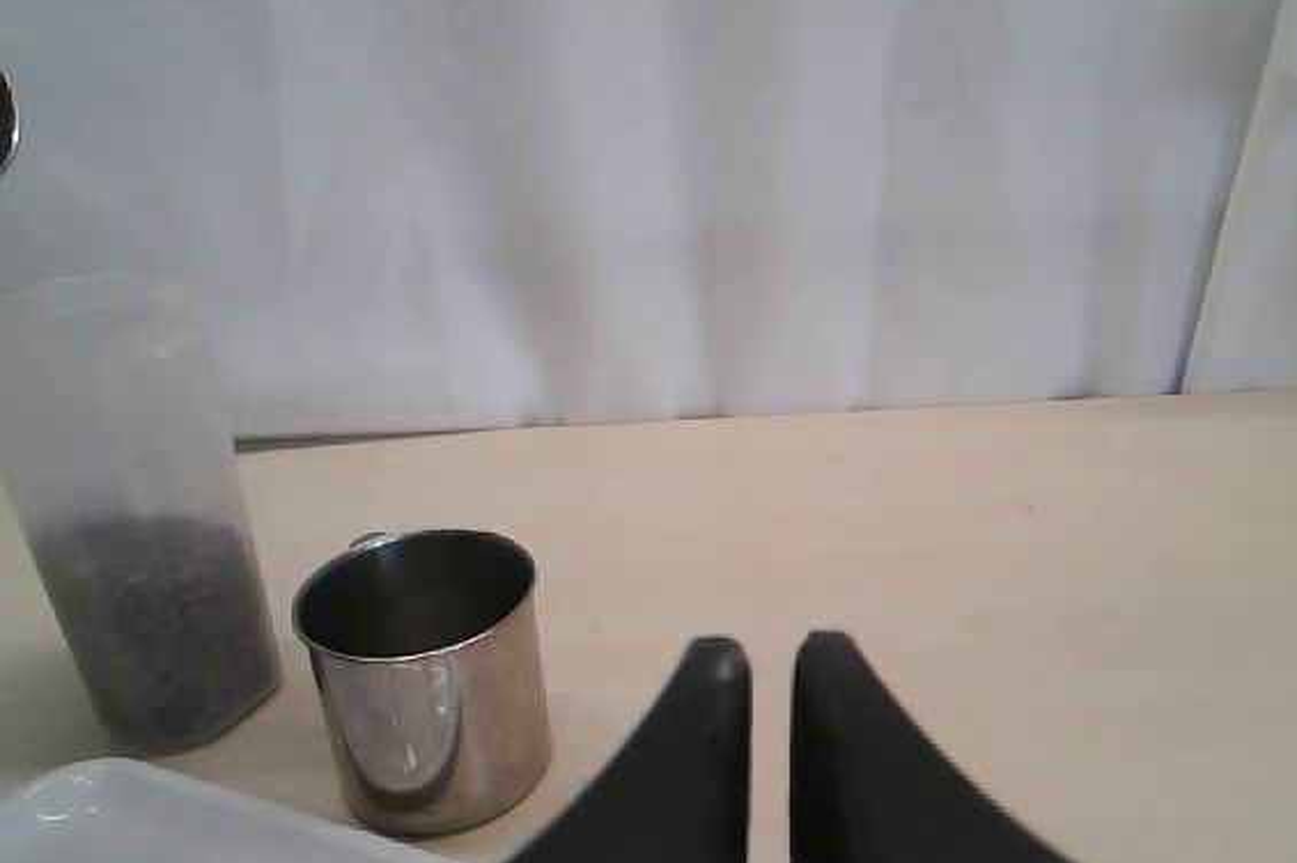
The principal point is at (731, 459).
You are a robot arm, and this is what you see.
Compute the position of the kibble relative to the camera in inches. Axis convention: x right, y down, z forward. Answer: -8.3, 1.9, 16.5
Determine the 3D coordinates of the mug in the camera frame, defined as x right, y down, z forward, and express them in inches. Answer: -4.8, 2.5, 17.4
